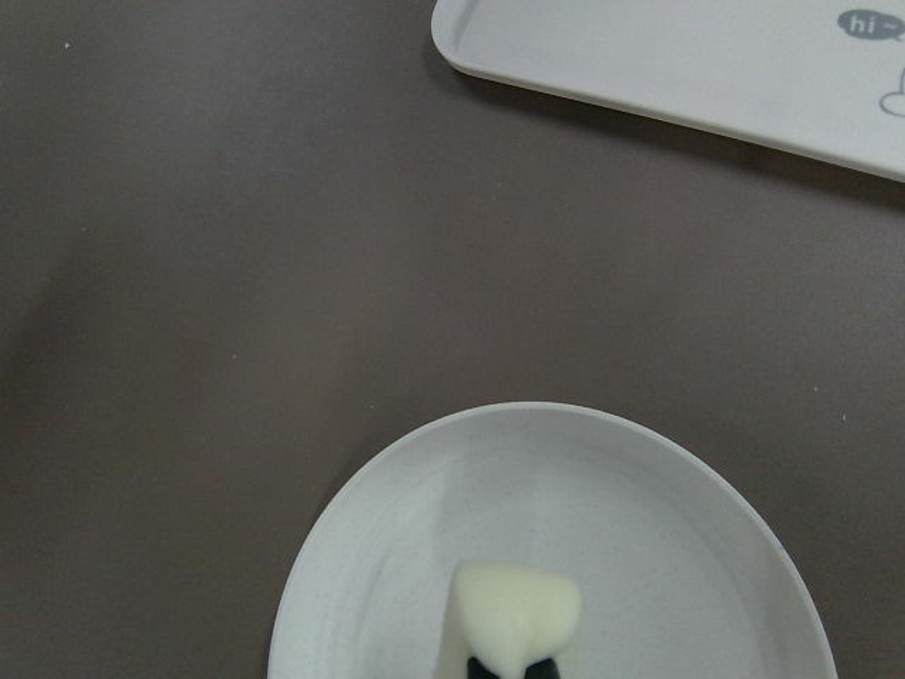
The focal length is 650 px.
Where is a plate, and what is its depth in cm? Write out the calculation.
Position in the image: (573, 491)
Edge pixels: (306, 541), (777, 541)
Span in the image = 777 - 306 = 471 px
Actual span: about 17.3 cm
Depth = focal length * actual span / span in the image = 650 * 17.3 / 471 = 23.9 cm
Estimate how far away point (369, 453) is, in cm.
29.3
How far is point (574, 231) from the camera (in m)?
0.303
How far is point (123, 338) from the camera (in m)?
0.344
